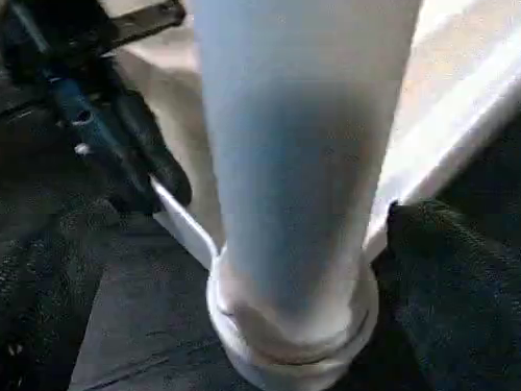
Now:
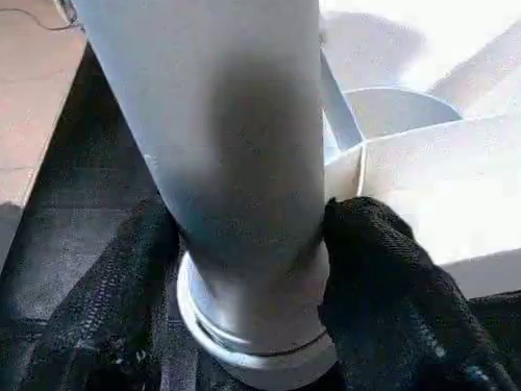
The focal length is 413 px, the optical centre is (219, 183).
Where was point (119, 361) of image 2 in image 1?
on the gripper
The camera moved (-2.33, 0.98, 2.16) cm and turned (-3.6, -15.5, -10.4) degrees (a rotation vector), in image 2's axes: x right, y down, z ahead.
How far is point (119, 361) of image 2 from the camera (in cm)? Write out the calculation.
Match in image 1: it moves with the camera, so can't triangulate
Depth by eye ~ 6.5 cm
